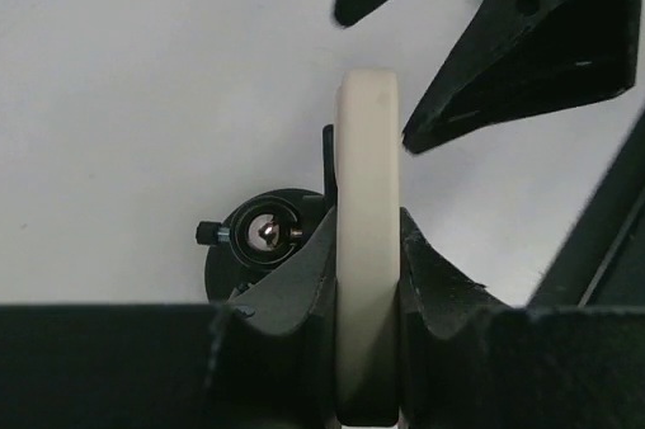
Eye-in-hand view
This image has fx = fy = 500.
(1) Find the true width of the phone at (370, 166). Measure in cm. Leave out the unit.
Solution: 1.2
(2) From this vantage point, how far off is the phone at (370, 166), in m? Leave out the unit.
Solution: 0.103
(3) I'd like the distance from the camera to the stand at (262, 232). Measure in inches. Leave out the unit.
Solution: 7.1
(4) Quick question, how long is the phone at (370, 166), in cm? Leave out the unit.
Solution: 7.1
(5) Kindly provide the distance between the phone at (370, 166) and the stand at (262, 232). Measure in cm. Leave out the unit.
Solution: 9.0
